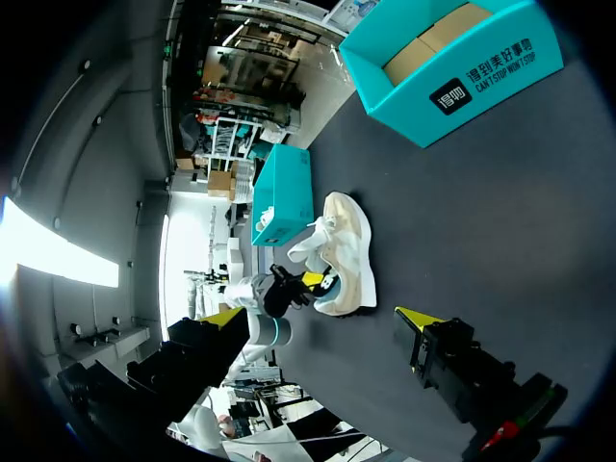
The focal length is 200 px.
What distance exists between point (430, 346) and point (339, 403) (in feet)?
2.02

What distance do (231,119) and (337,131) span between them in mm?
3141

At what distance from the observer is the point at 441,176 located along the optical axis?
0.28 m

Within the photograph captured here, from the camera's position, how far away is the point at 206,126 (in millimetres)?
2761

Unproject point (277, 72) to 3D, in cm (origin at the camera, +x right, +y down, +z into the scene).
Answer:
(-104.6, -392.8, 356.6)

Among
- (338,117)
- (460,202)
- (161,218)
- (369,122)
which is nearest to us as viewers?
(460,202)

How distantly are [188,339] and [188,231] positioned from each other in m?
5.27

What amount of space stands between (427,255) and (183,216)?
5412 millimetres

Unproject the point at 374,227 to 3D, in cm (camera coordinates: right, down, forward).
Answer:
(11.4, -2.0, 42.1)

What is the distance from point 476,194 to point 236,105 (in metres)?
3.54

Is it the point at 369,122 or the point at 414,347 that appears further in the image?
the point at 369,122

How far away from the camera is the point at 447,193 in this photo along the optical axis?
10.79 inches

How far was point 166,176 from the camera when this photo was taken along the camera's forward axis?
3.96 m

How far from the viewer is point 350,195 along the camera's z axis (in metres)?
0.50

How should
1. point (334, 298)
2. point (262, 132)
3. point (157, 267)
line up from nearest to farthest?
1. point (334, 298)
2. point (262, 132)
3. point (157, 267)

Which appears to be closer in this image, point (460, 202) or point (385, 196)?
point (460, 202)

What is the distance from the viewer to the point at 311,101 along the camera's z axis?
2802 mm

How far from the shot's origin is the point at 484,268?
0.699 feet

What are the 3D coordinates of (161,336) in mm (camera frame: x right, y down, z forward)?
(-3856, 2390, 3273)

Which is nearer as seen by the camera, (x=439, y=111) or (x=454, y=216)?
(x=439, y=111)

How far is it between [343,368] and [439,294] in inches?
14.08

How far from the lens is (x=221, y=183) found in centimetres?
266.6

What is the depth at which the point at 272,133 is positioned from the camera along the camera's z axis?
3.27 meters
